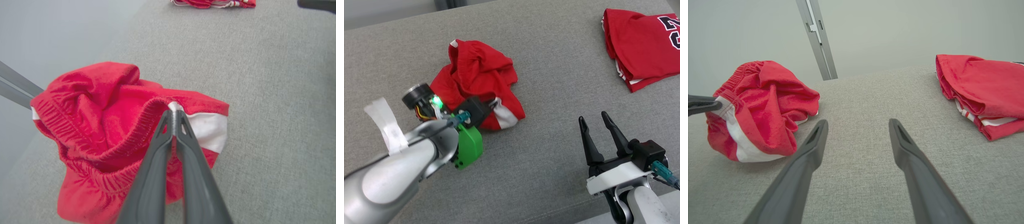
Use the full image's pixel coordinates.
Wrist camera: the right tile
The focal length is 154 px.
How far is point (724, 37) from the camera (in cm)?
67.3
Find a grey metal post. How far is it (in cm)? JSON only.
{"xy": [814, 38], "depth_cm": 66.3}
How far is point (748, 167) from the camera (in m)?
0.224
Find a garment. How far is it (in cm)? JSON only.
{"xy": [762, 109], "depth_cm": 22.2}
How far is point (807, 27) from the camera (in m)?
0.638
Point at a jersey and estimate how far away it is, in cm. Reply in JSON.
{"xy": [995, 90], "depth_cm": 22.5}
